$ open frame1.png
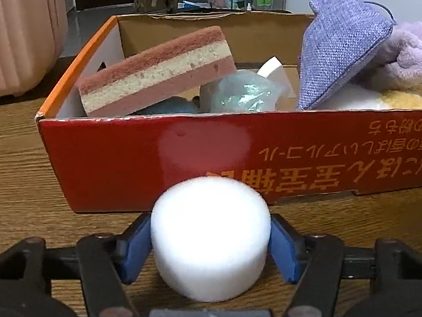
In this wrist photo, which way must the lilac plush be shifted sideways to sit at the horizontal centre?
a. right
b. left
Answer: b
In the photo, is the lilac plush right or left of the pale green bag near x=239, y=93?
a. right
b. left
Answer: a
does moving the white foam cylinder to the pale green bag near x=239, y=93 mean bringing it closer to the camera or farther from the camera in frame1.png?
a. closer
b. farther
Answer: b
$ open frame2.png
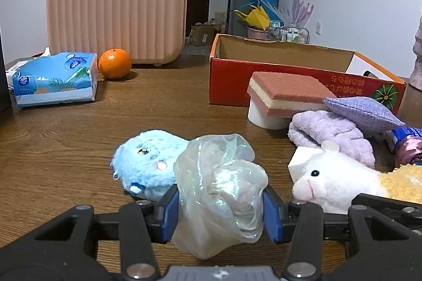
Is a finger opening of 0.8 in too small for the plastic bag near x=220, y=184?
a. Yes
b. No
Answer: a
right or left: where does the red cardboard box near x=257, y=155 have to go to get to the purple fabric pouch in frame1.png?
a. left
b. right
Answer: b
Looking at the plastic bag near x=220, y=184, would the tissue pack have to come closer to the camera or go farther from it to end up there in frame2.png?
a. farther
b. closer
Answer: b
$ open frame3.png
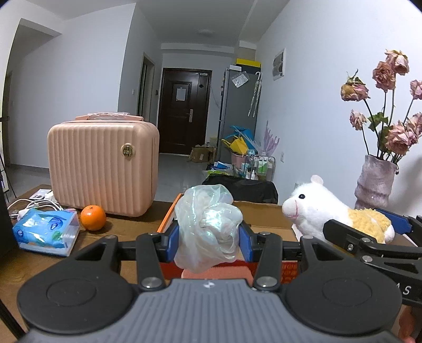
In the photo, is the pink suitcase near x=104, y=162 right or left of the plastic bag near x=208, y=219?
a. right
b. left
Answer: b
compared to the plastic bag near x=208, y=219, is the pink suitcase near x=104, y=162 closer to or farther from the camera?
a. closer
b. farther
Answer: b
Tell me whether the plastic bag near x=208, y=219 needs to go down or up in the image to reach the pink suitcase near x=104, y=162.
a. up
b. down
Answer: a
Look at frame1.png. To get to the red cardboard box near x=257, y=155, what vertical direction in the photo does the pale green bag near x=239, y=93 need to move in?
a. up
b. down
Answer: b
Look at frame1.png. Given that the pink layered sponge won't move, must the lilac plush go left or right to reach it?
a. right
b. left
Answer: b
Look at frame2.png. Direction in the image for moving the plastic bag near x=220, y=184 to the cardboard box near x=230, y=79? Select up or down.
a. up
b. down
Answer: a
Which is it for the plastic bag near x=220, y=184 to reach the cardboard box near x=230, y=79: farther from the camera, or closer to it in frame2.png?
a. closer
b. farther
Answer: b
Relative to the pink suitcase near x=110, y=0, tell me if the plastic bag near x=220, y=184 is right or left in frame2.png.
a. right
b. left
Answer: a
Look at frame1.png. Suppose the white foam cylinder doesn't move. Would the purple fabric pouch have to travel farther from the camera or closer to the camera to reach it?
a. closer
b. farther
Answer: a
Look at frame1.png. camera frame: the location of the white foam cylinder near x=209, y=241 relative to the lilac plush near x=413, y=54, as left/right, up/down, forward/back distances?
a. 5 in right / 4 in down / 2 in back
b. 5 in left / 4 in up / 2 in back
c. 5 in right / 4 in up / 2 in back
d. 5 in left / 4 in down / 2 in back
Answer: d
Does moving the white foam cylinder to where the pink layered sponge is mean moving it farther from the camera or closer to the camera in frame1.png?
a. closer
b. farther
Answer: b
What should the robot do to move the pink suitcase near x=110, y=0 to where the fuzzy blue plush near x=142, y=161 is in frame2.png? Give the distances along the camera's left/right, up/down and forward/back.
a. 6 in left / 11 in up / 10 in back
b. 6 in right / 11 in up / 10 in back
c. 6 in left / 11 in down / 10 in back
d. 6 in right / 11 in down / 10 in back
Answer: d
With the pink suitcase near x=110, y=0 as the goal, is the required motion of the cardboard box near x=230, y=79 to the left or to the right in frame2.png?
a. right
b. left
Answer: b
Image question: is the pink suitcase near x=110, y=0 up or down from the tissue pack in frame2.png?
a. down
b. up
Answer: b
